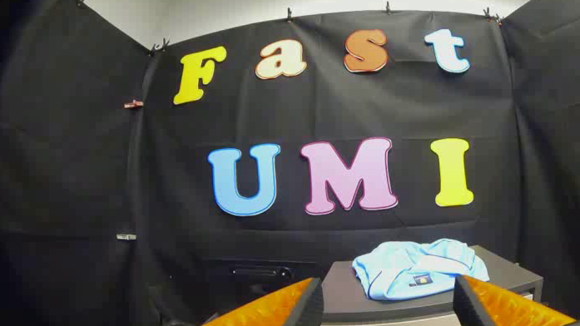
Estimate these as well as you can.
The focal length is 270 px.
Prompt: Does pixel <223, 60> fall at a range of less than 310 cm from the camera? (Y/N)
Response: Y.

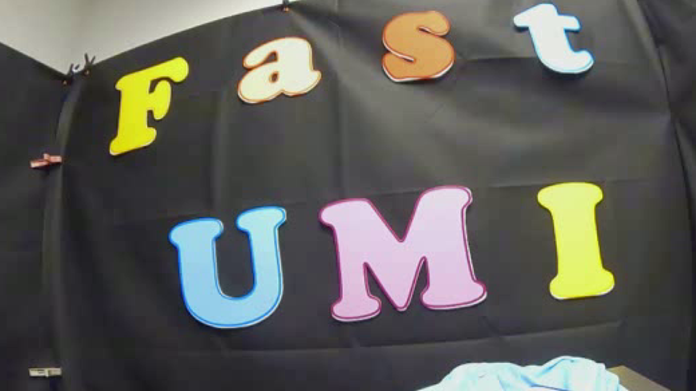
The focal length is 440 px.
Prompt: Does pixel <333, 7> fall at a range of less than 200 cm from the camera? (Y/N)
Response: Y.

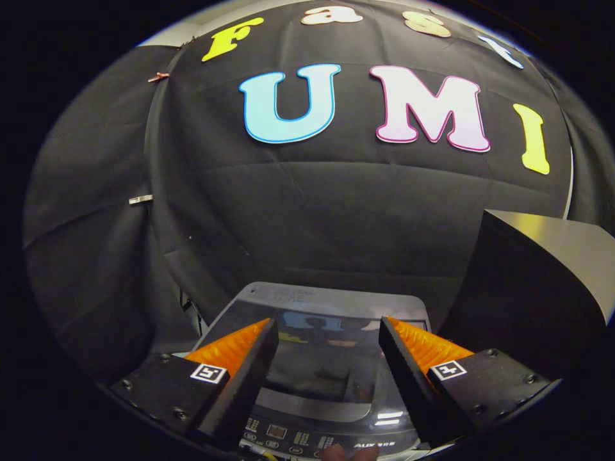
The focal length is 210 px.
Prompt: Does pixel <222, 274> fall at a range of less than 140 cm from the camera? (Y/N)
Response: Y.

